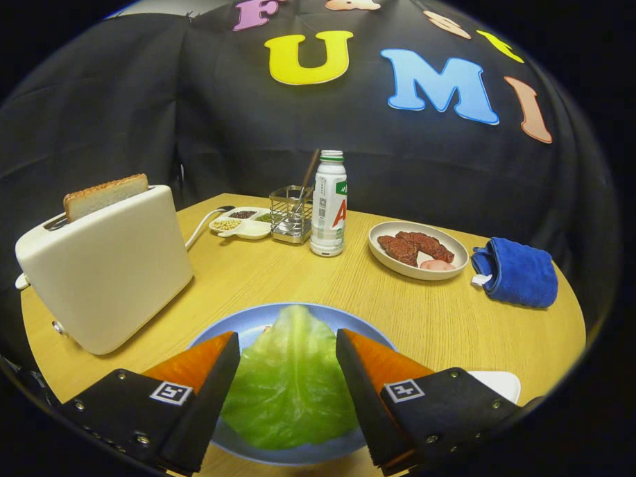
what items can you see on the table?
A toaster with bread, a sectioned dish, a wire basket, a white bottle, a bowl of meat, a blue cloth and a plate with a lettuce leaf.

Checking: how far is the blue plate at (252, 319) from my camera right now? Round it.
Estimated at 23 cm.

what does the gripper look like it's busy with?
handling a lettuce leaf at the plate, maybe making a sandwich

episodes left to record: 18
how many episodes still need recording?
18 episodes

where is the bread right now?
It's sticking out of the top of the toaster.

